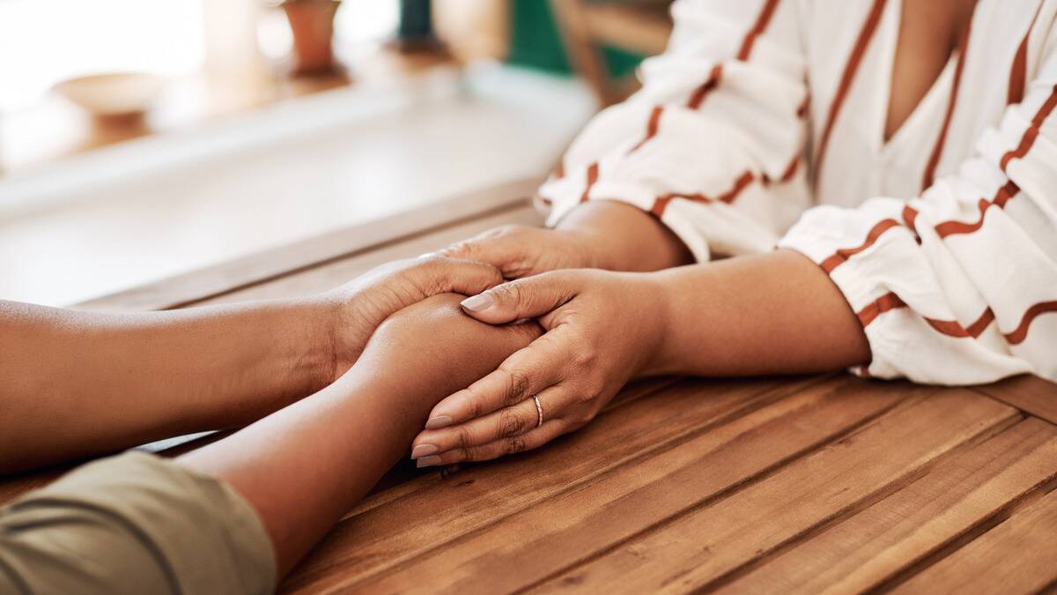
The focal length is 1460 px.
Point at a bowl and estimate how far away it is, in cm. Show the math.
Position in the image: (113, 92)
Opposite edges: (58, 92), (160, 91)
Apparent span = sqrt((160 - 58)^2 + (92 - 91)^2) = 102 px
Actual span: about 14.5 cm
Depth = focal length * actual span / apparent span = 1460 * 14.5 / 102 = 207.5 cm
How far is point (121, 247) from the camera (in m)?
1.90
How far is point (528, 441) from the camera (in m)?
0.83
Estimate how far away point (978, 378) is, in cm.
90.0
